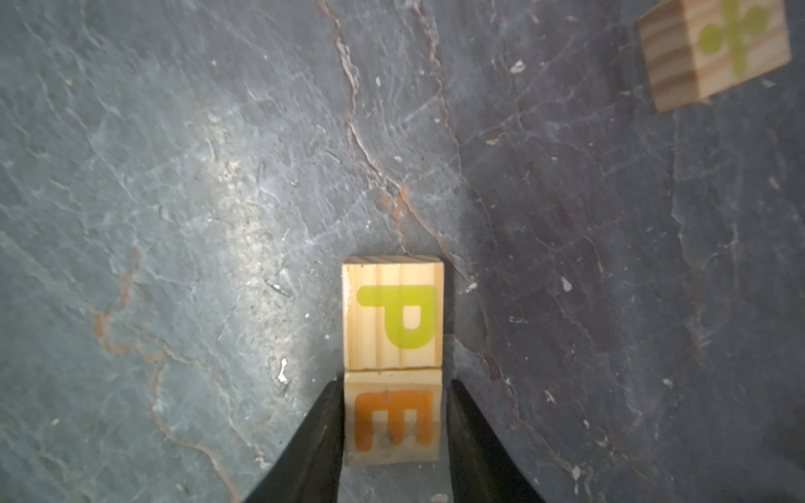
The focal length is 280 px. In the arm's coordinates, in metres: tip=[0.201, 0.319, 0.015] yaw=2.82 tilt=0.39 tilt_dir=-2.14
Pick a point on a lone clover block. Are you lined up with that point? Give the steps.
Lone clover block: pixel (714, 52)
Going straight down, the gripper lands at: (397, 404)
Error right in the image ≈ 0.093 m
Error up in the image ≈ 0.106 m
Image right, in the arm's axes = (cos(yaw), sin(yaw)) = (cos(2.82), sin(2.82)) = (-0.949, 0.316)
Image up, in the arm's axes = (-sin(yaw), cos(yaw)) = (-0.316, -0.949)
Move = error right · image right + error up · image up = 0.093 · (-0.949, 0.316) + 0.106 · (-0.316, -0.949) = (-0.122, -0.071) m
Goal = tip + move = (0.201, 0.319) + (-0.122, -0.071) = (0.079, 0.248) m
Distance to move = √((-0.122)² + (-0.071)²) = 0.141 m
Lined up (within 0.02 m)? 0.141 ≥ 0.02, so no
